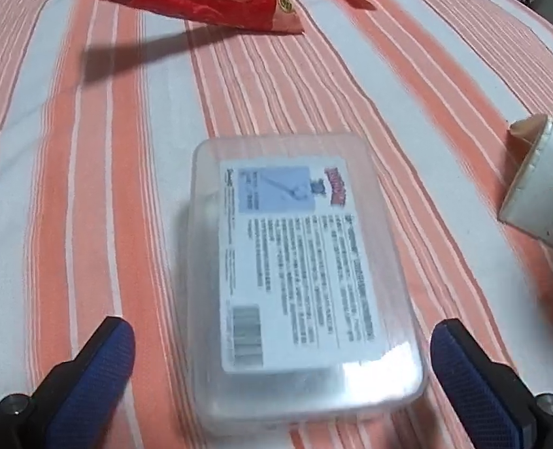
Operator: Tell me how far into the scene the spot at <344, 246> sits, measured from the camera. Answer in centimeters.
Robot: 10.5 centimeters.
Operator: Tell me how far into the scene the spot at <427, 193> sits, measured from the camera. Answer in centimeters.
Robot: 16.1 centimeters.
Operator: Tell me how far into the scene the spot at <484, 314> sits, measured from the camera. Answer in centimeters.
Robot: 13.3 centimeters.
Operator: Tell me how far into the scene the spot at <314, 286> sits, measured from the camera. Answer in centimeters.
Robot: 9.9 centimeters.
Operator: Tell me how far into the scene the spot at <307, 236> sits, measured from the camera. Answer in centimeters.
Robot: 10.7 centimeters.
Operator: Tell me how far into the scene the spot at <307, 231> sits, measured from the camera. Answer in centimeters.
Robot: 10.7 centimeters.
